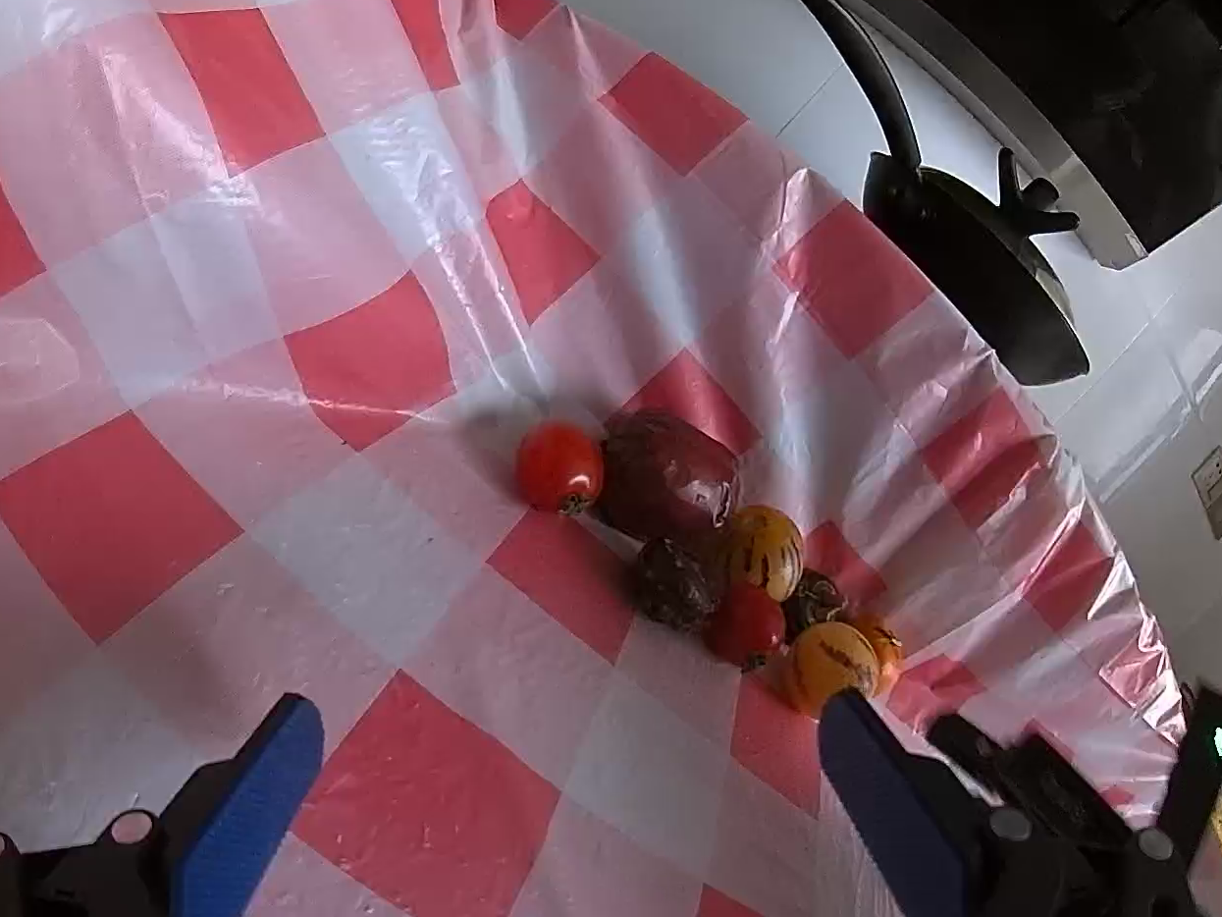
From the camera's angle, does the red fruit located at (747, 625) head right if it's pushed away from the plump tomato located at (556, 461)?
yes
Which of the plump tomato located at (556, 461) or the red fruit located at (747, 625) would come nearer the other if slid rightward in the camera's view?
the plump tomato
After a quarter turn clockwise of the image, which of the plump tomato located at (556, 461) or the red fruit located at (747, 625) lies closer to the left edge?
the red fruit
